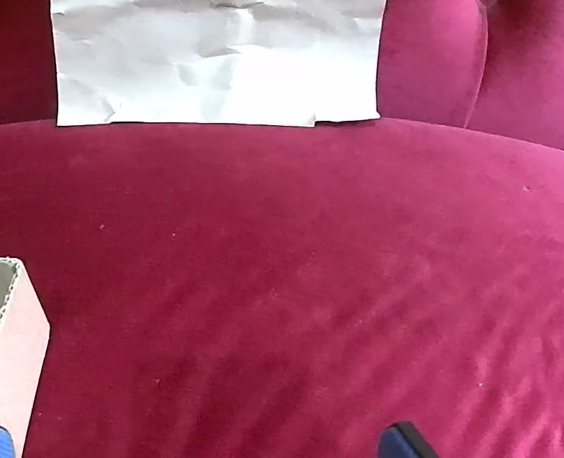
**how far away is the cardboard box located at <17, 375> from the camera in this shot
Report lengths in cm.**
The distance from the camera to the cardboard box located at <17, 375> comes out to 18.5 centimetres.

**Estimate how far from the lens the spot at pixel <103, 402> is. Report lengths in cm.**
Relative to the camera, the spot at pixel <103, 402> sits at a depth of 21.1 centimetres.

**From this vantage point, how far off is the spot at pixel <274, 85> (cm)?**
The spot at pixel <274, 85> sits 40.2 centimetres from the camera.

